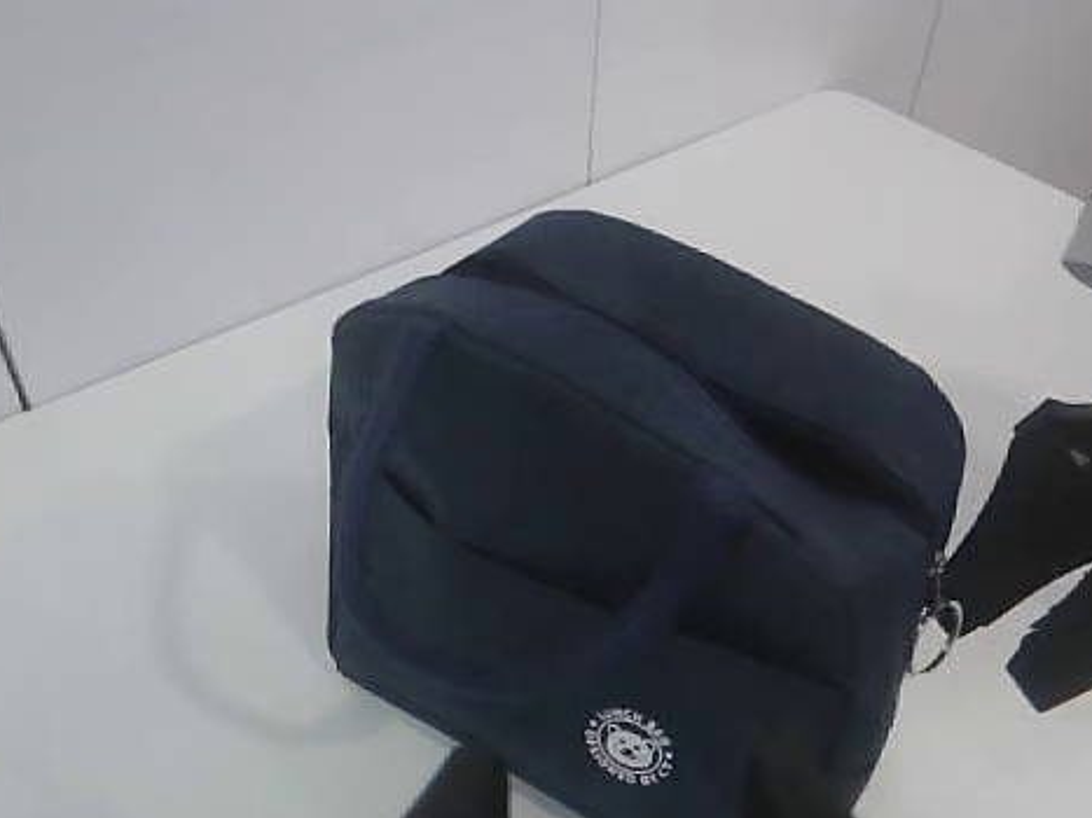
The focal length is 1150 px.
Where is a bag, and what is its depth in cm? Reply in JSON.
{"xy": [646, 496], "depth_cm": 32.6}
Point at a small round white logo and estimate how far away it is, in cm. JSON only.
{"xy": [627, 742], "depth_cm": 38.9}
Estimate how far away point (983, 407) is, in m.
0.657
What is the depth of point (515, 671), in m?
0.392
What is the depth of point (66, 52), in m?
0.490
